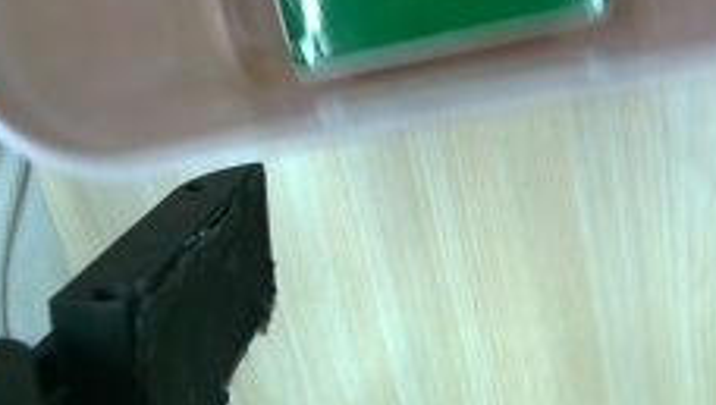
Prompt: Between the point at x=199, y=306 and the point at x=281, y=340, how far is it in cm? Return JSON.
Response: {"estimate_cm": 19}

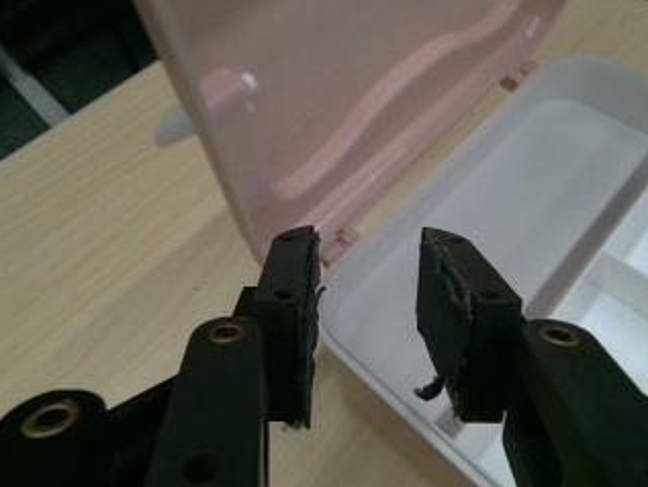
Prompt: Between the point at x=225, y=281 and the point at x=321, y=381, how far is it in cm? Return JSON.
Response: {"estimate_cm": 11}

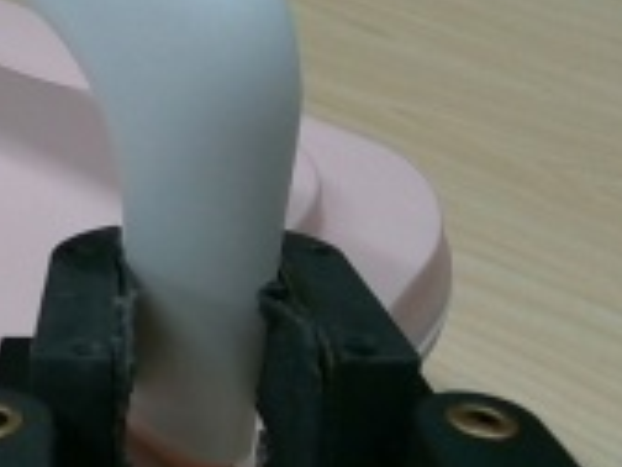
Prompt: Between the point at x=175, y=205 and the point at x=605, y=190, how far is it in cm? Return JSON.
Response: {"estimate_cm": 32}

